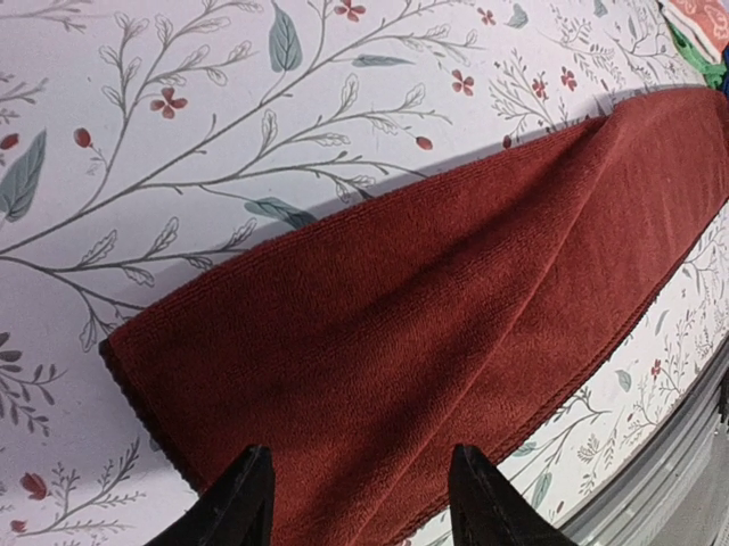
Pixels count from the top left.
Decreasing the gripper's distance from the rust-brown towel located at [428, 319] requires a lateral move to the right.
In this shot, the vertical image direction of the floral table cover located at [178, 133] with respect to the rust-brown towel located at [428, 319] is up.
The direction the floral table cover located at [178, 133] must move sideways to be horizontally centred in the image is right.
